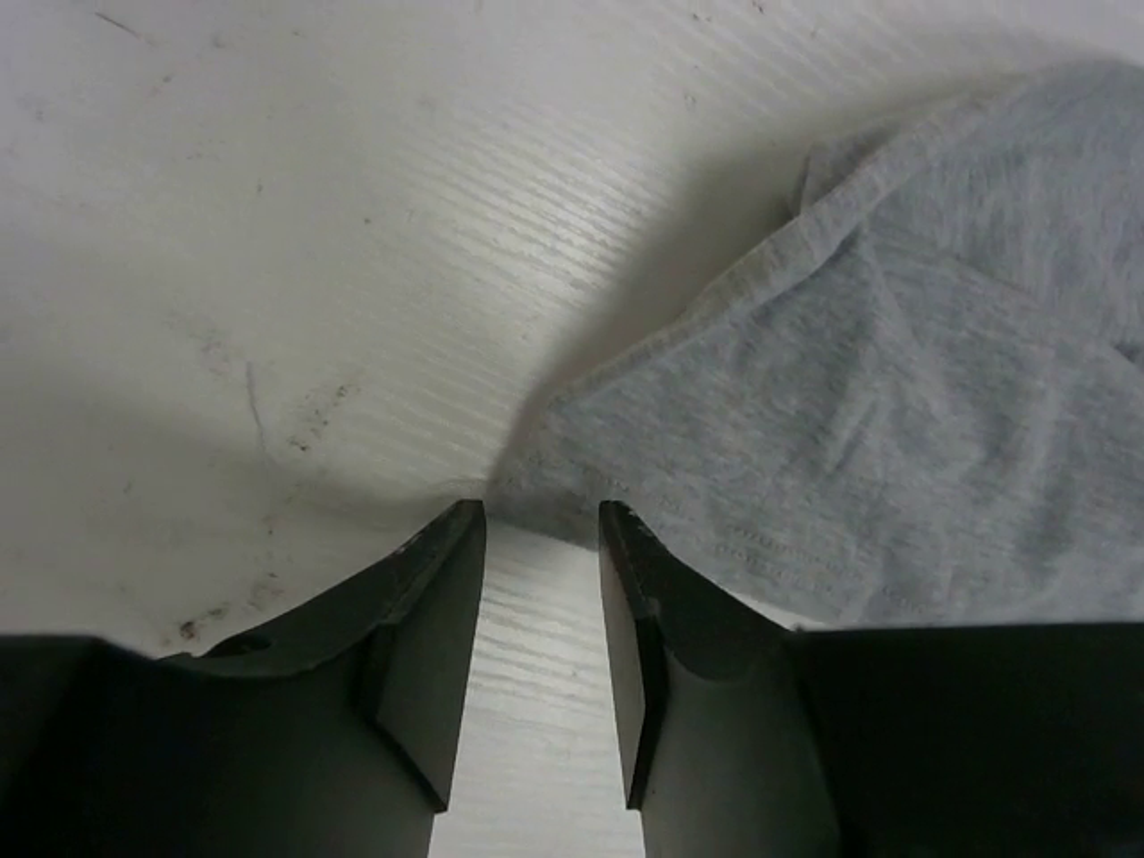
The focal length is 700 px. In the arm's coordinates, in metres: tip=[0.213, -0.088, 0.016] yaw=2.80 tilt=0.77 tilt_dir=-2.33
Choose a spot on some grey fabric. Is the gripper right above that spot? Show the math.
Grey fabric: pixel (883, 428)
Spot straight below the gripper: (524, 506)
Gap right in the image ≈ 0.090 m
Gap up in the image ≈ 0.014 m
Image right, in the arm's axes = (cos(yaw), sin(yaw)) = (cos(2.80), sin(2.80)) = (-0.942, 0.335)
Image up, in the arm's axes = (-sin(yaw), cos(yaw)) = (-0.335, -0.942)
Move = gap right · image right + gap up · image up = 0.090 · (-0.942, 0.335) + 0.014 · (-0.335, -0.942) = (-0.089, 0.017) m
New position = tip + move = (0.213, -0.088) + (-0.089, 0.017) = (0.124, -0.071) m
Length of the move = √((-0.089)² + 0.017²) = 0.091 m
Lined up (within 0.02 m)? 0.091 ≥ 0.02, so no
